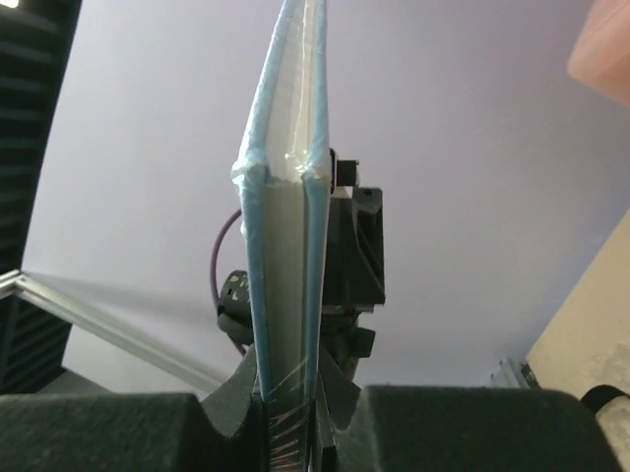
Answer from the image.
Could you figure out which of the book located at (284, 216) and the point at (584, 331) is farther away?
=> The point at (584, 331) is deeper.
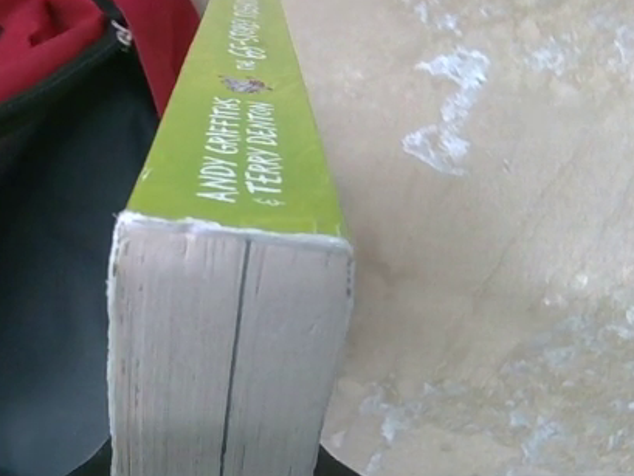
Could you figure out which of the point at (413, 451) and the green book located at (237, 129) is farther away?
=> The point at (413, 451) is deeper.
